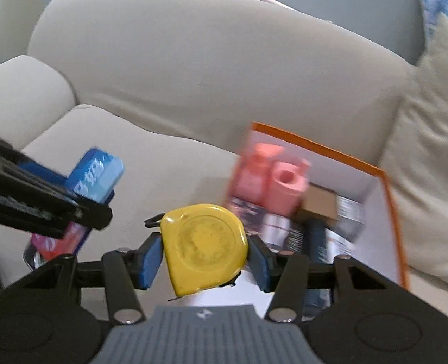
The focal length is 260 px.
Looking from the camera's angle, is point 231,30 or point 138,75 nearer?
point 231,30

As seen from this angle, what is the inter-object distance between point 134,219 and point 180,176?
0.336 ft

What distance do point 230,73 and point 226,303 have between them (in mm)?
371

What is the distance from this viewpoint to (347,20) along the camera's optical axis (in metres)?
0.482

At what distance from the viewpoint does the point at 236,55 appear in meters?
0.432

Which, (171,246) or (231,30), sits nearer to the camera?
(171,246)

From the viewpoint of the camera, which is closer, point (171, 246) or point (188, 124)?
point (171, 246)

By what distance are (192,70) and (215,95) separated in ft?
0.215

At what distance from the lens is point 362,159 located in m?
0.433

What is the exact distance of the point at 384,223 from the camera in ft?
0.902

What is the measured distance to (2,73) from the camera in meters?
0.405

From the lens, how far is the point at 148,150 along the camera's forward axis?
1.420 ft

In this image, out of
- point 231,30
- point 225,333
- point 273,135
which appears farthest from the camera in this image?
point 231,30

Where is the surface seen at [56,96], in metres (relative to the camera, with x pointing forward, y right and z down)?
(0.492, -0.381, -0.194)

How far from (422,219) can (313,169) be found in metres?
0.202

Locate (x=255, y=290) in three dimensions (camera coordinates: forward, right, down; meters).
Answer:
(0.290, 0.037, 0.127)

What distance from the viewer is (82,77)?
0.533 meters

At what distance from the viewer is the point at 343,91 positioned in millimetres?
407

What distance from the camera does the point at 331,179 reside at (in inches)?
14.43

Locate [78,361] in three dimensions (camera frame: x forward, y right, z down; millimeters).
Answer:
(37, -28, 36)

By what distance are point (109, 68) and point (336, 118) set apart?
18.88 inches

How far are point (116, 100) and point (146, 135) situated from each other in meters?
0.152

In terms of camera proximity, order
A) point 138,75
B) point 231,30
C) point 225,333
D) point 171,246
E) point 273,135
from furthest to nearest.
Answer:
point 138,75 > point 231,30 > point 273,135 > point 171,246 > point 225,333
